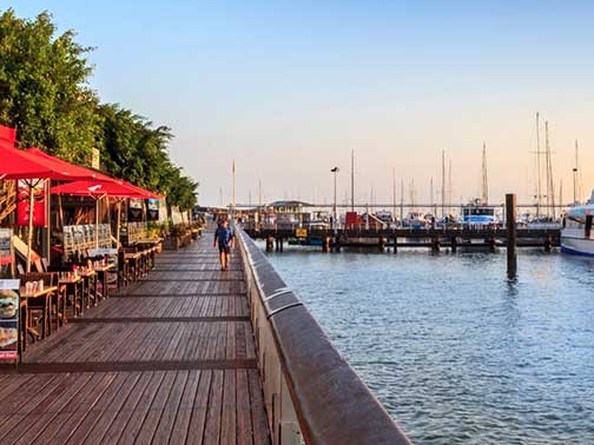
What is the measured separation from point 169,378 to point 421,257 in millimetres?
54342

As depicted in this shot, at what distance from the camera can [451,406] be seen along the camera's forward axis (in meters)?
13.0

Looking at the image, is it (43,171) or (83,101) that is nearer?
(43,171)

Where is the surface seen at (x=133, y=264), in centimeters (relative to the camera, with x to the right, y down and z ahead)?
(-415, 108, 1994)

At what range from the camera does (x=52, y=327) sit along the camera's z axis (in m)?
11.1

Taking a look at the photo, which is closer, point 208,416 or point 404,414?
point 208,416

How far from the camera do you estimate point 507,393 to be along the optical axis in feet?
45.6

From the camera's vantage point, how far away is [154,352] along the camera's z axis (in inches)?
362

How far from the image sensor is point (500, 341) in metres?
20.0

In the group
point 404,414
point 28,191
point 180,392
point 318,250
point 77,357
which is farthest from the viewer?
point 318,250

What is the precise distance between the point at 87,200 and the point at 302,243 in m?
45.8

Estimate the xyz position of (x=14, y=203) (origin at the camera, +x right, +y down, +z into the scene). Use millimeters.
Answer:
(-5621, -401, 15820)

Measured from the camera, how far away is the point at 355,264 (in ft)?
177

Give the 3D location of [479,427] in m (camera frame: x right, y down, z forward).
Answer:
(2.93, 3.31, 11.71)

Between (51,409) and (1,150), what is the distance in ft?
13.8

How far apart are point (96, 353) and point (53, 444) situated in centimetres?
367

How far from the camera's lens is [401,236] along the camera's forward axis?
6841 cm

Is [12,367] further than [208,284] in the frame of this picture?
No

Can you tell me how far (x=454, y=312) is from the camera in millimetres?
26500

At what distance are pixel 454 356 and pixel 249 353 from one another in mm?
10243

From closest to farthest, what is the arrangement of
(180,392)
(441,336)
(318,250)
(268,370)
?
1. (268,370)
2. (180,392)
3. (441,336)
4. (318,250)

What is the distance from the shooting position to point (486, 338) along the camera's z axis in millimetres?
20606

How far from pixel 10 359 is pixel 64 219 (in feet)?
84.2
